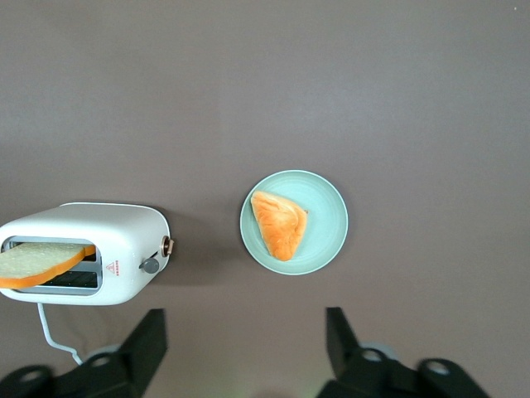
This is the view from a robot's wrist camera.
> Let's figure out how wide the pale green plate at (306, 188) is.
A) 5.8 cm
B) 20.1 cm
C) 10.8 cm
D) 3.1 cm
B
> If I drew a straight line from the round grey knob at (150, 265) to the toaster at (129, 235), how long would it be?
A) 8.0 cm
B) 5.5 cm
B
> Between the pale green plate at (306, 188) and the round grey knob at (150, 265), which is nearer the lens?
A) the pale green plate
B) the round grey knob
B
